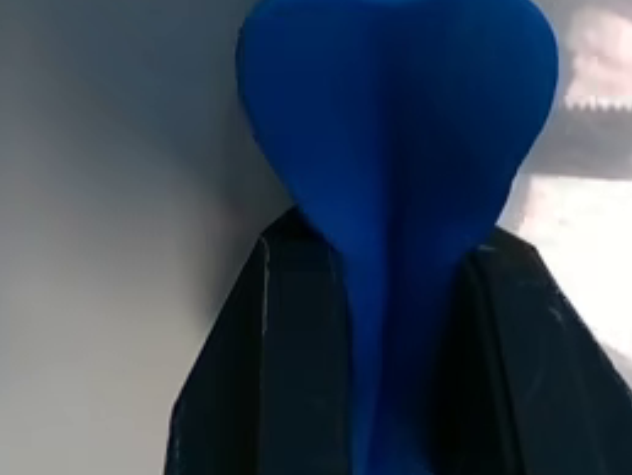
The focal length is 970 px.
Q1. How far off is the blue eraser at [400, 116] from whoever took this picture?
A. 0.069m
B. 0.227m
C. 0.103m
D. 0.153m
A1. C

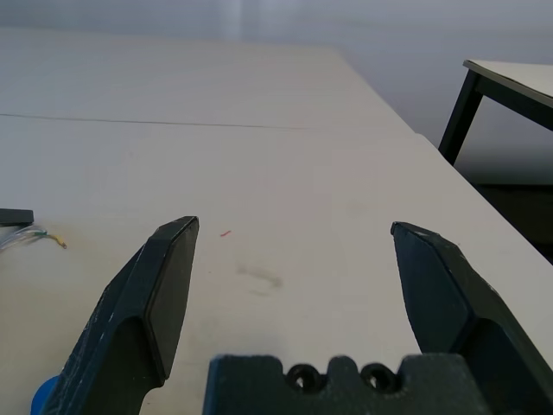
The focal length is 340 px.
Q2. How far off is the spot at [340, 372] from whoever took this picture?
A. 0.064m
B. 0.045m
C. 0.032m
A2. A

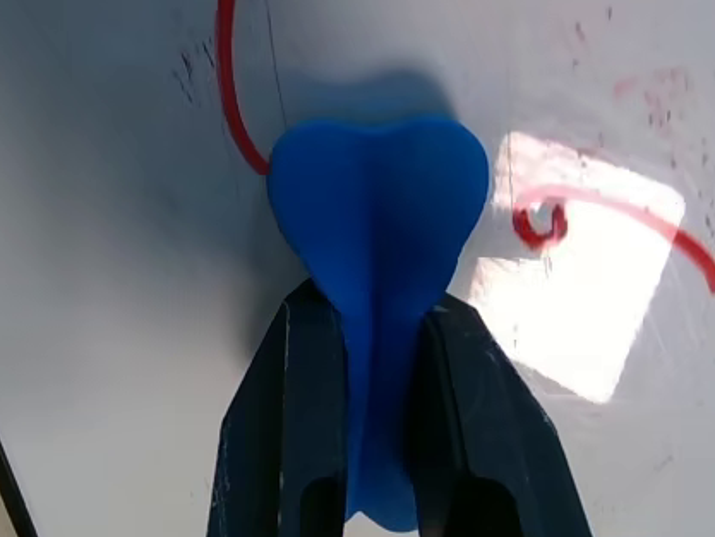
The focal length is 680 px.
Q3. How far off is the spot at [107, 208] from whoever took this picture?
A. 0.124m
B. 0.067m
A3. A

